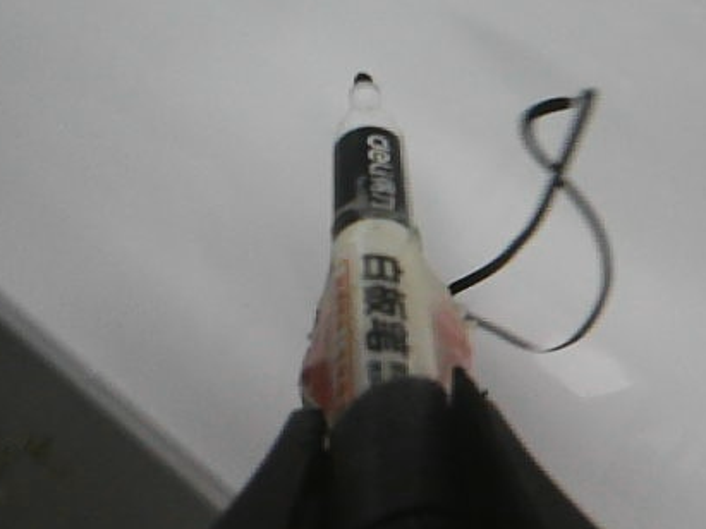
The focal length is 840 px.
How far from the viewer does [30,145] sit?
1.247ft

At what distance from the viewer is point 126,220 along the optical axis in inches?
14.30

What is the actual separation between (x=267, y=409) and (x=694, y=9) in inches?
9.04

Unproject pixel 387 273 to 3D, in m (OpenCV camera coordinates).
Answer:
(0.006, 0.002, 0.135)

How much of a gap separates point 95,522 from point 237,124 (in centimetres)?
88.0

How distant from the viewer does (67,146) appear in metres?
0.364

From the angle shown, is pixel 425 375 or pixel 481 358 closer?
pixel 425 375

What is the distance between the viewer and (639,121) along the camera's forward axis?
260 mm

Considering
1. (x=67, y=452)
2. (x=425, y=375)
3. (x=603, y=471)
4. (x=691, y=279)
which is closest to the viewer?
(x=425, y=375)

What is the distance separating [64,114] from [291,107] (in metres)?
0.115

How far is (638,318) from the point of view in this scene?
256 mm

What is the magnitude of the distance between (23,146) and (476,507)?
343 millimetres

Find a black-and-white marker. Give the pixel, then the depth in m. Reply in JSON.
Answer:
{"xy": [371, 268], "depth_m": 0.136}

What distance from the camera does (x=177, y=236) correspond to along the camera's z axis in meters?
0.348

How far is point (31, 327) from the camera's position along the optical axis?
45.1cm

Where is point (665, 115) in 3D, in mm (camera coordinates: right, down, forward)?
(97, -46, 259)

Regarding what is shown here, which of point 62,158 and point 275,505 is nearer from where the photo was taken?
point 275,505

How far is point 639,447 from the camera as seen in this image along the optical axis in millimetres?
264
